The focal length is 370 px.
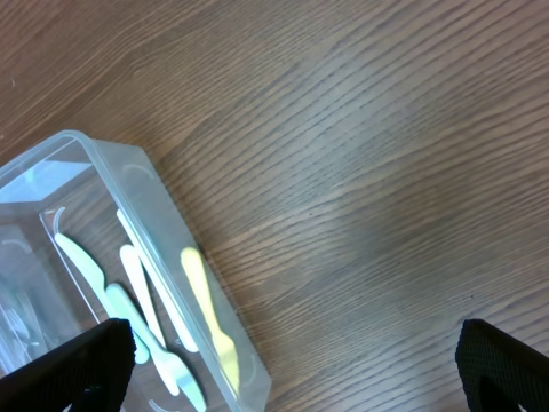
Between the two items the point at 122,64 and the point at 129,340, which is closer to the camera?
the point at 129,340

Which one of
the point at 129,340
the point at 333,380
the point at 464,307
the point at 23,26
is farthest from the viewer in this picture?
the point at 23,26

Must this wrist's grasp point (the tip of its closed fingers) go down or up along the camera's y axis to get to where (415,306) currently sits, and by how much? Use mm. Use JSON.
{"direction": "down", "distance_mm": 62}

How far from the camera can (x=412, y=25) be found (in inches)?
12.66

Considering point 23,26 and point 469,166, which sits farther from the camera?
point 23,26

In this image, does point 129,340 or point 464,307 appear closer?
point 129,340

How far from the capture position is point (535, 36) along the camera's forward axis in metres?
0.300

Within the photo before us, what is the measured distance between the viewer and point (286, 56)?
35.2 centimetres

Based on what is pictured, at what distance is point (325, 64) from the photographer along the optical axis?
34.4 centimetres

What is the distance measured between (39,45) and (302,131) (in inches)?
12.18

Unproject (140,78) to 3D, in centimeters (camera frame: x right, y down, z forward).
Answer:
(-13.9, -13.3, 39.1)

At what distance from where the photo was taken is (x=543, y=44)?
0.299 metres

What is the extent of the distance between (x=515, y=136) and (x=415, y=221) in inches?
4.40

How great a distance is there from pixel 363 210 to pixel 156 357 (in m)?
0.280

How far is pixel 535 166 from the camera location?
311mm

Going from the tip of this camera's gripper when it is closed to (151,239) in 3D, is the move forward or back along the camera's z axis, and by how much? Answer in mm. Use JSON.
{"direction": "forward", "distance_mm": 223}

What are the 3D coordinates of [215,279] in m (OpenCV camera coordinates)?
(-0.062, 0.078, 0.397)

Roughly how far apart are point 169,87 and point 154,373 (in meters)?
0.317

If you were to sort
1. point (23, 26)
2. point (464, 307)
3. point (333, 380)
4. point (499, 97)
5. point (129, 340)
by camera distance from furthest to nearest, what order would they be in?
point (23, 26), point (333, 380), point (464, 307), point (499, 97), point (129, 340)

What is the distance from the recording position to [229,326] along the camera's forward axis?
395 mm

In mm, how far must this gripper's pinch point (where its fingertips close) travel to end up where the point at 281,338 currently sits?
312

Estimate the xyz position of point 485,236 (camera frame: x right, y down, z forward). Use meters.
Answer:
(0.192, 0.028, 0.328)

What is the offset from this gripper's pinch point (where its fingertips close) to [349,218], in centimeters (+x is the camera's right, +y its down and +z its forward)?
(6.9, -2.3, 26.1)

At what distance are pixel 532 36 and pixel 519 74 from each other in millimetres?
32

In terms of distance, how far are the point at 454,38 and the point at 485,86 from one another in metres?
0.050

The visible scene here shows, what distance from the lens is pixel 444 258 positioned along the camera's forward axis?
13.37 inches

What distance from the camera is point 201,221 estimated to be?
39.4 cm
